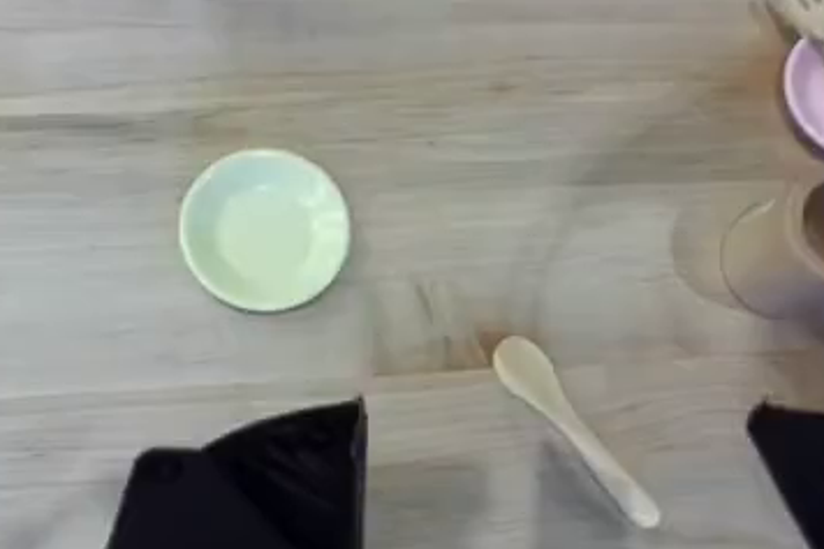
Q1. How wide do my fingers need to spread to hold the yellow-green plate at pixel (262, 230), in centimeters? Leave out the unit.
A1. 8.0

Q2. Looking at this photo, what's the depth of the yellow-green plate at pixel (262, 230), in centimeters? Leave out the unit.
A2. 40.4

